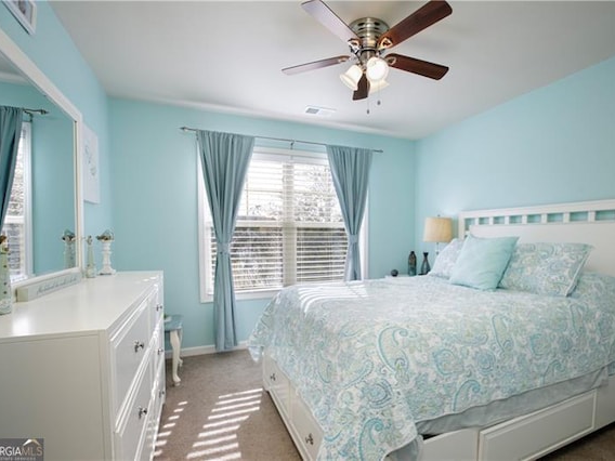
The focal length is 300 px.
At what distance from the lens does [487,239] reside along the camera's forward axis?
2401 mm

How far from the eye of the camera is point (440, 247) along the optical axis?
3.69 metres

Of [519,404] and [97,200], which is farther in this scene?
[97,200]

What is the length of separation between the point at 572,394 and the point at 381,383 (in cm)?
133

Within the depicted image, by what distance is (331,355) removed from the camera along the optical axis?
4.49 feet

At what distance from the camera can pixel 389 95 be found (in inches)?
109

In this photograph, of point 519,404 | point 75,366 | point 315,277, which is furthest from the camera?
point 315,277

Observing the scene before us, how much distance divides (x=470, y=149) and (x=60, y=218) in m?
3.62

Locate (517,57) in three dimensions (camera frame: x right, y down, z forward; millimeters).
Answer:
(1524, -1254, 2124)

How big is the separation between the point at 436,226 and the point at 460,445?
2.40 metres

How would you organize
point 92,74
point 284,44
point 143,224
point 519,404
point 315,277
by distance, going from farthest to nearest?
point 315,277 → point 143,224 → point 92,74 → point 284,44 → point 519,404

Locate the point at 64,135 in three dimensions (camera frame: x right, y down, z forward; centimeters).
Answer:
(-139, -54, 181)

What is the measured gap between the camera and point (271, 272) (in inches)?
140

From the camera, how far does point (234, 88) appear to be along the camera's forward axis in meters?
2.70

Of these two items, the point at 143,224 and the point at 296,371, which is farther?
the point at 143,224

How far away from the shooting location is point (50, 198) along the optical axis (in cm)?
158

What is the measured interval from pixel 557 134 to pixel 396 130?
167cm

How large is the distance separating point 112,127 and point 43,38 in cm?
135

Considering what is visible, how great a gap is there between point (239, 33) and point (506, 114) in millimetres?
2554

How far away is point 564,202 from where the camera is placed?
2390 mm

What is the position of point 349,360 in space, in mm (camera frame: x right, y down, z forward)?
(174, 534, 1235)

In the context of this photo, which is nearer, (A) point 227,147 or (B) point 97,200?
(B) point 97,200

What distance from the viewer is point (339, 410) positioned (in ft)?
3.73
